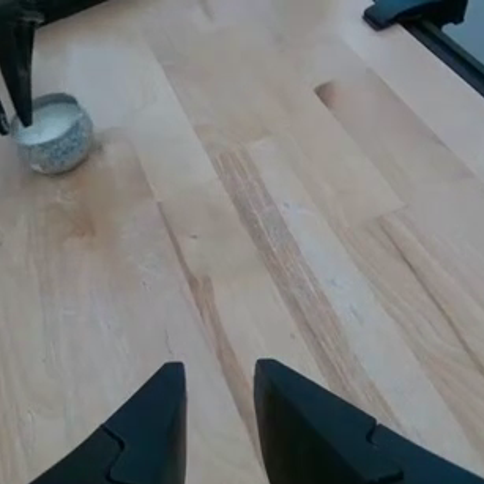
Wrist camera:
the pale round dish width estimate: 57 mm
